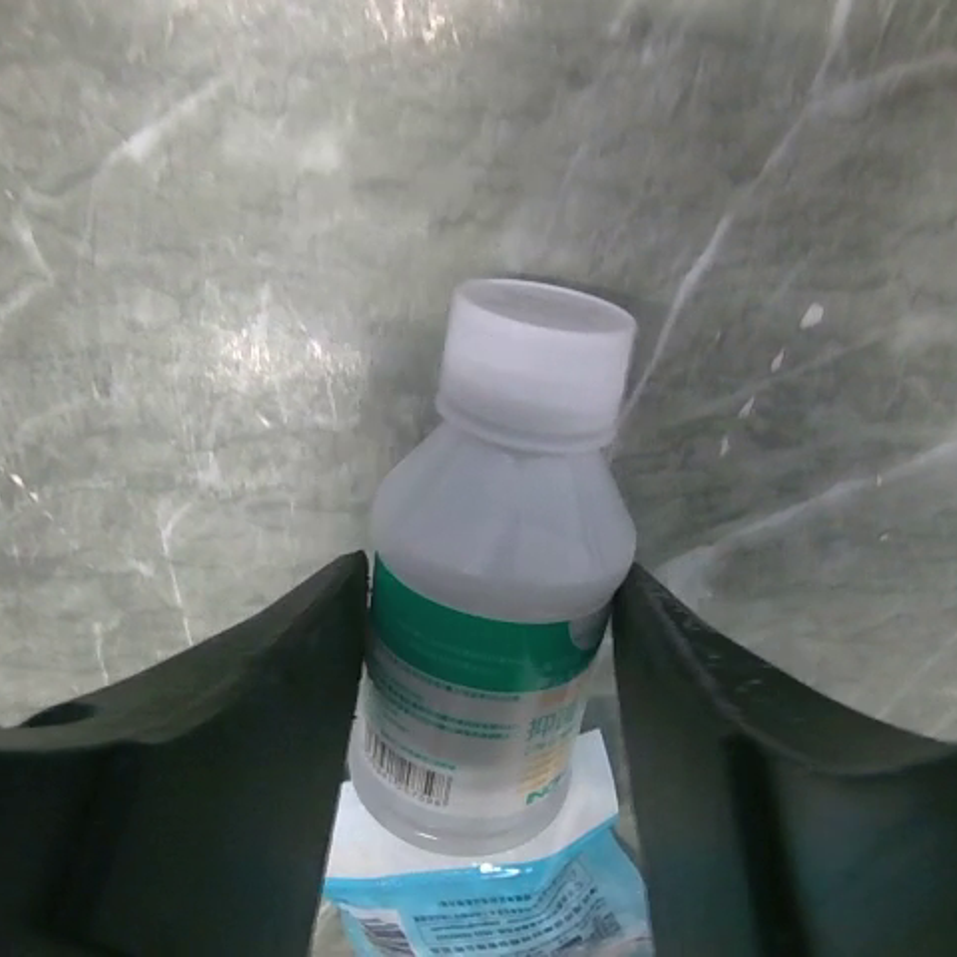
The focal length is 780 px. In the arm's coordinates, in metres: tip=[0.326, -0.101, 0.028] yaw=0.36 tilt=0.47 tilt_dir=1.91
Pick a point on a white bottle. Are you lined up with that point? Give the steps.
White bottle: pixel (505, 533)
Spot straight below the gripper: (490, 576)
Offset right in the picture ≈ 0.004 m
Offset up in the picture ≈ 0.022 m
Picture right, in the arm's axes = (cos(yaw), sin(yaw)) = (cos(0.36), sin(0.36)) = (0.936, 0.352)
Picture up, in the arm's axes = (-sin(yaw), cos(yaw)) = (-0.352, 0.936)
Move = offset right · picture right + offset up · picture up = 0.004 · (0.936, 0.352) + 0.022 · (-0.352, 0.936) = (-0.004, 0.022) m
Goal = tip + move = (0.326, -0.101) + (-0.004, 0.022) = (0.322, -0.079) m
Length of the move = √((-0.004)² + 0.022²) = 0.022 m
Lined up (within 0.02 m)? 0.022 ≥ 0.02, so no
